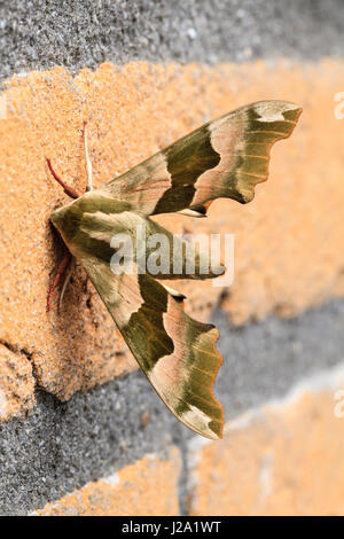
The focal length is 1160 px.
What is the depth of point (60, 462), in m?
0.194
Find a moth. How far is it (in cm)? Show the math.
Location: (146, 291)
Opposite edges: (148, 379), (205, 124)
Size in pixels = √((205 − 148)² + (379 − 124)²) = 261 px
True size ≈ 4.0 cm
Distance = focal length × true size / size in pixels = 1160 × 4.0 / 261 = 17.8 cm
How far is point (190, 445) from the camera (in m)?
0.234
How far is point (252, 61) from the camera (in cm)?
23.7
